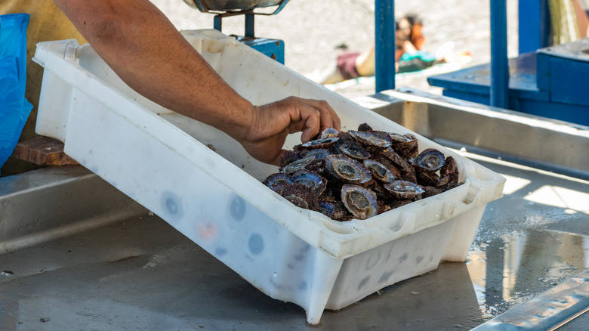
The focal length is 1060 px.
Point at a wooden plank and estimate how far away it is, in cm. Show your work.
Pixel: (43, 152)
Edges: (15, 147), (78, 163)
Apparent size = sqrt((78 - 15)**2 + (163 - 147)**2) = 65 px
Physical size ~ 10.4 cm
Depth = focal length * physical size / apparent size = 1060 * 10.4 / 65 = 169.6 cm
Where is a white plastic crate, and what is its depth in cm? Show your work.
Pixel: (237, 189)
Edges: (44, 91), (464, 257)
Apparent size = sqrt((464 - 44)**2 + (257 - 91)**2) = 452 px
Physical size ~ 61.8 cm
Depth = focal length * physical size / apparent size = 1060 * 61.8 / 452 = 144.9 cm
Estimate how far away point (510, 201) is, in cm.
179.5
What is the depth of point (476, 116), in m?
2.026
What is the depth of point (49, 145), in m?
1.713
